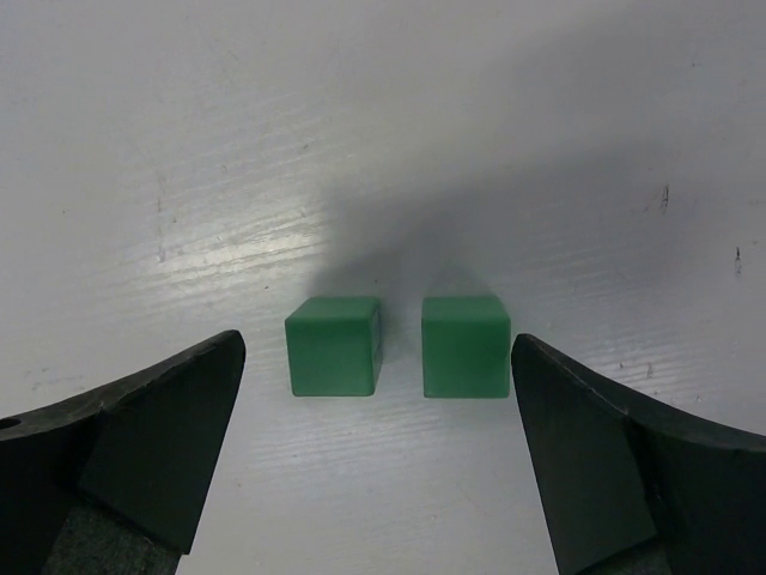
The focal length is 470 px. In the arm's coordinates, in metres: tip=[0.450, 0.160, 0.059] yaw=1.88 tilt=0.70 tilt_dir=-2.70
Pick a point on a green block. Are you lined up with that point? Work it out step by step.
Green block: pixel (467, 330)
Where the gripper would land, going straight down: (384, 325)
Offset right in the picture ≈ 0.029 m
Offset up in the picture ≈ 0.002 m
Picture right, in the arm's axes = (cos(yaw), sin(yaw)) = (cos(1.88), sin(1.88)) = (-0.304, 0.953)
Picture up, in the arm's axes = (-sin(yaw), cos(yaw)) = (-0.953, -0.304)
Move = offset right × picture right + offset up × picture up = 0.029 × (-0.304, 0.953) + 0.002 × (-0.953, -0.304) = (-0.011, 0.027) m
New position = tip + move = (0.450, 0.160) + (-0.011, 0.027) = (0.439, 0.187) m
Length of the move = √((-0.011)² + 0.027²) = 0.029 m
Lined up (within 0.02 m)? 0.029 ≥ 0.02, so no
